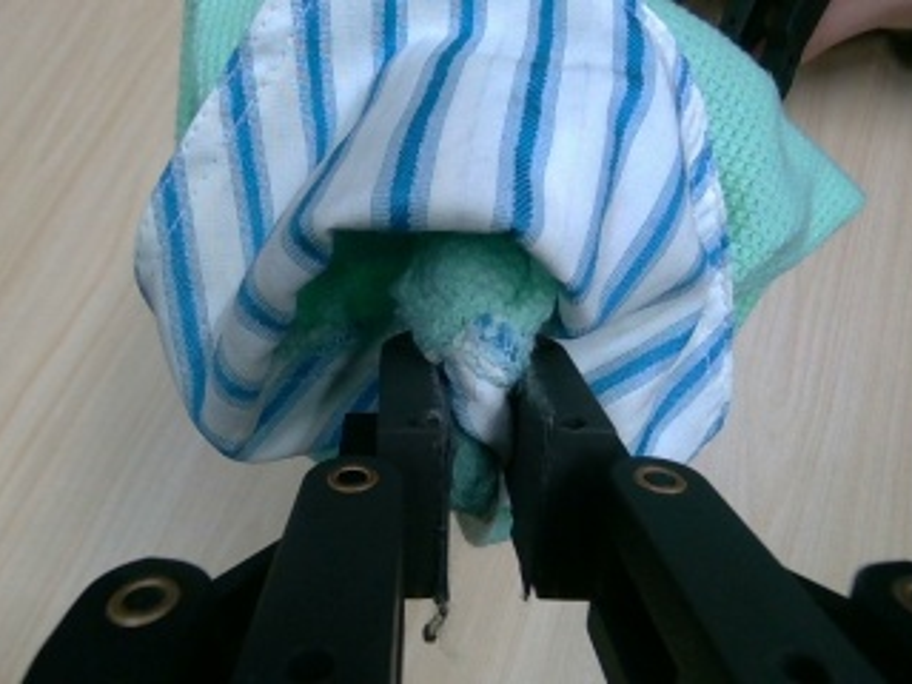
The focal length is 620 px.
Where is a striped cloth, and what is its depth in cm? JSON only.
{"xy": [414, 118], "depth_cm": 8.0}
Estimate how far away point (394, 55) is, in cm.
8.7
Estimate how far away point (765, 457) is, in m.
0.26
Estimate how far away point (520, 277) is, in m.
0.09
